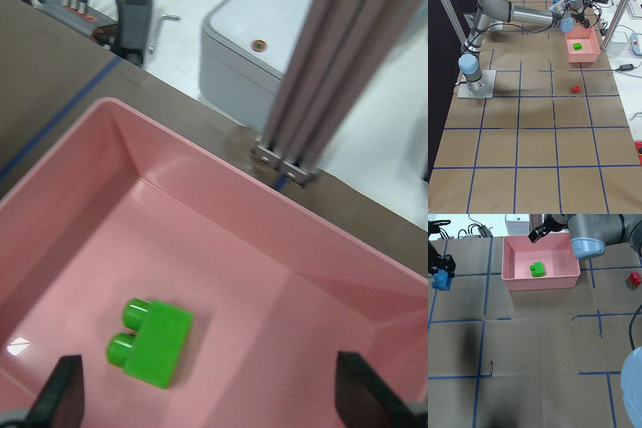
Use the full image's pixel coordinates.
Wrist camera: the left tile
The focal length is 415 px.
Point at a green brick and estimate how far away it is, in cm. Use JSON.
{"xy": [150, 341], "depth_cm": 33.8}
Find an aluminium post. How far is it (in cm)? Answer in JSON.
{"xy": [335, 80], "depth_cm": 30.1}
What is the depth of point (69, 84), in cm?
48.7
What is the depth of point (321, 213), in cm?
42.3
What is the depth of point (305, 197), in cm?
42.8
